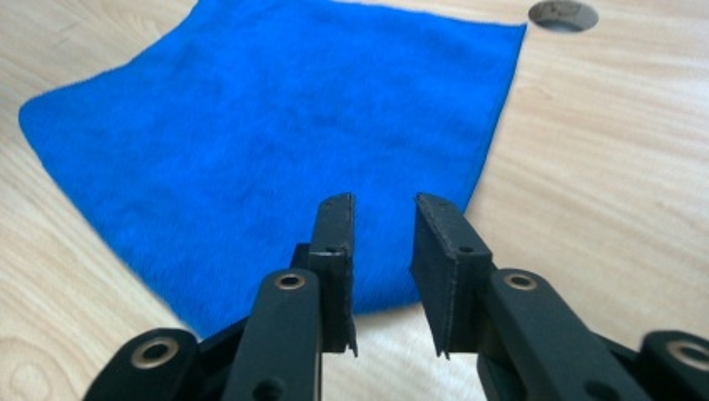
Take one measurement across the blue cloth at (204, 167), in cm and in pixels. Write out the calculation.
Actual size ≈ 27.5 cm
Edge pixels: (45, 167), (480, 167)
Size in pixels = 480 - 45 = 435 px
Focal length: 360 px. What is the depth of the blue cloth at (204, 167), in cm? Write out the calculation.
Distance from the camera = focal length · actual size / size in pixels = 360 · 27.5 / 435 = 22.8 cm
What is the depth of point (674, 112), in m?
0.213
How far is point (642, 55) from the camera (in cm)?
24.5
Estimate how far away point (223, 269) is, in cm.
18.0
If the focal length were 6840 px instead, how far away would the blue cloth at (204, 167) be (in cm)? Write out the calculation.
Distance from the camera = focal length · actual size / size in pixels = 6840 · 27.5 / 435 = 432.4 cm
